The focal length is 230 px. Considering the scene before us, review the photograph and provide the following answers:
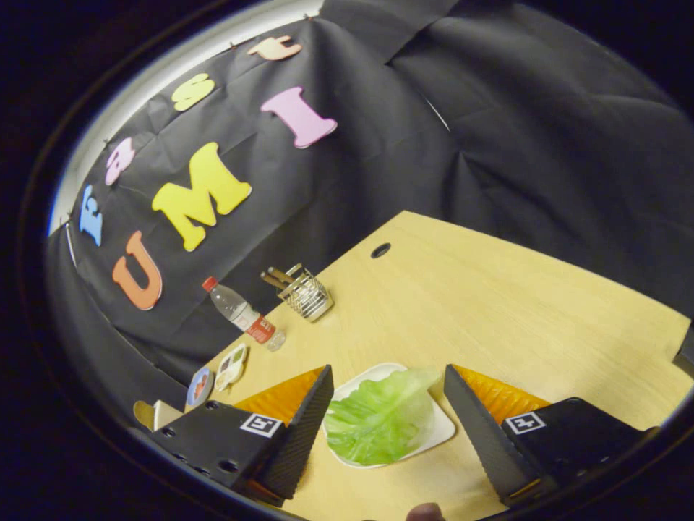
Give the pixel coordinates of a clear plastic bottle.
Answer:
[243,313]

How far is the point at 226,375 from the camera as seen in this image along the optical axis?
1.669 ft

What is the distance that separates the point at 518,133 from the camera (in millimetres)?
427

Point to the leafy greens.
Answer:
(379,417)

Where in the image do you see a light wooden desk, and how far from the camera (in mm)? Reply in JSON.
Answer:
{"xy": [505, 304], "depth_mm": 223}

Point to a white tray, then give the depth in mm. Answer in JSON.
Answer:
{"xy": [444, 428], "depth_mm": 137}

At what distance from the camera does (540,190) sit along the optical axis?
0.51 metres

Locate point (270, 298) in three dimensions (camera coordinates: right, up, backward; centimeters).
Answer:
(-29.9, -16.2, -85.3)

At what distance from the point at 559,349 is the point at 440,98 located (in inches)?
34.80

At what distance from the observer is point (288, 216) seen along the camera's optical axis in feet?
2.60

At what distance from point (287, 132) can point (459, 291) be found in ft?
2.65

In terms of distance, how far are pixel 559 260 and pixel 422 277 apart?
0.23 meters

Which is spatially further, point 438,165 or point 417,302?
point 438,165

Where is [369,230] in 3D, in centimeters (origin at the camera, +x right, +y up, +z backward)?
(8.2, 12.8, -85.7)

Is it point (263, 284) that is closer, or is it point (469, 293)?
point (469, 293)

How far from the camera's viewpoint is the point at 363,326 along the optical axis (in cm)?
36.7

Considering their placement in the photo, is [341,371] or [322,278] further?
[322,278]

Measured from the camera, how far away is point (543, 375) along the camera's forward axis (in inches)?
4.82

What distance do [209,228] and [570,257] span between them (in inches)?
51.67

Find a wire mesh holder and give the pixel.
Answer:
[308,295]

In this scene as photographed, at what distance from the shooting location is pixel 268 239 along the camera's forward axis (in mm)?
800

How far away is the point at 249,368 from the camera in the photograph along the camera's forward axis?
48.8cm
